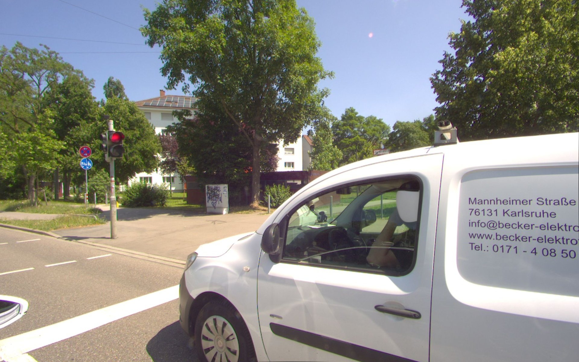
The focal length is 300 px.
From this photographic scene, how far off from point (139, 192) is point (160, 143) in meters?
12.9

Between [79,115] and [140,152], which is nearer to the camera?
[140,152]

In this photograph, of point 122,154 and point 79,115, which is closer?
point 122,154

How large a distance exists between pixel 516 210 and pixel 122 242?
348 inches

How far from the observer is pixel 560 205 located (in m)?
1.32

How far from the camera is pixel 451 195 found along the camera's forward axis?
1545 mm

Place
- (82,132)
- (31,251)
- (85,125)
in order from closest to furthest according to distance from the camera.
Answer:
(31,251) < (82,132) < (85,125)

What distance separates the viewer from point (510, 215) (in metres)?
1.35

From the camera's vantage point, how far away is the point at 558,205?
4.29 ft

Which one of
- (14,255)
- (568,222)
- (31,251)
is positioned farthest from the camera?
(31,251)

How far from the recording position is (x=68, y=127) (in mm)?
35227

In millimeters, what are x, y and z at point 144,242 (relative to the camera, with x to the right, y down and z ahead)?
(-3881, 1441, 7920)

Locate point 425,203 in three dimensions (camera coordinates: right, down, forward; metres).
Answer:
(0.75, 0.09, 1.63)

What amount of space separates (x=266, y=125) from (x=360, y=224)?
1283 cm

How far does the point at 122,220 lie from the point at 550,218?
13.8 metres

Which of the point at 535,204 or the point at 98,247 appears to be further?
the point at 98,247

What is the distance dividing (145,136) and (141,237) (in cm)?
2504

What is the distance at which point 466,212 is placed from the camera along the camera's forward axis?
149cm

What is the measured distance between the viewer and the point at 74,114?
32.8m

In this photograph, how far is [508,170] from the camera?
146 cm

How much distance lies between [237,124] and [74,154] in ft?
91.3

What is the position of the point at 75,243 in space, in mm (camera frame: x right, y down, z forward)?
(-5961, 1514, 8240)

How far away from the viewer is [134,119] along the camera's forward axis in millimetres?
29090
